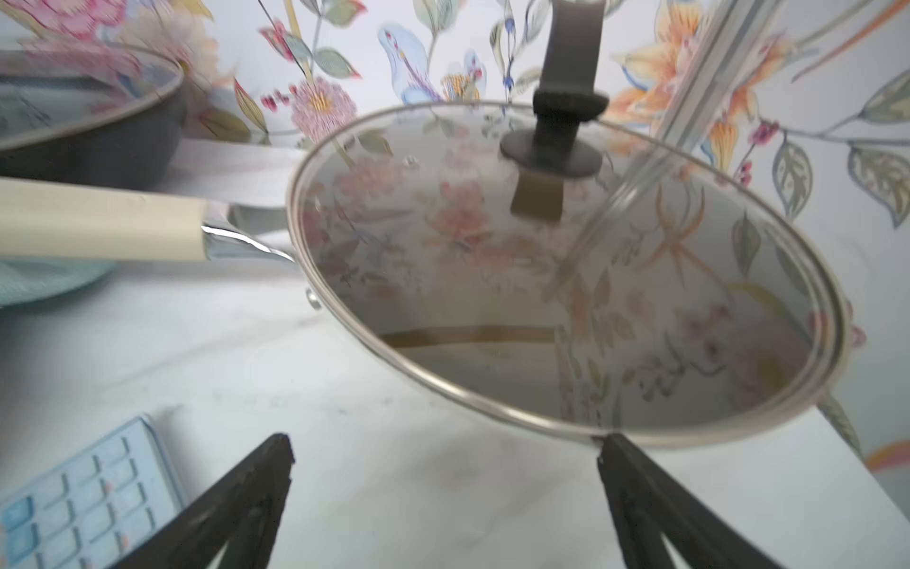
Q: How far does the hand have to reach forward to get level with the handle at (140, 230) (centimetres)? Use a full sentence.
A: Along the tool axis, the handle at (140, 230) sits beyond the tool tip by 6.8 cm.
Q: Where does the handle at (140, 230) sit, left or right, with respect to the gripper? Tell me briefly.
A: The handle at (140, 230) is positioned to the gripper's left.
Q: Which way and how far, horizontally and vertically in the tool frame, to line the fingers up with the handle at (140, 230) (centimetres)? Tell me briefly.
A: You'd move 13.4 cm to the left and 4.2 cm up.
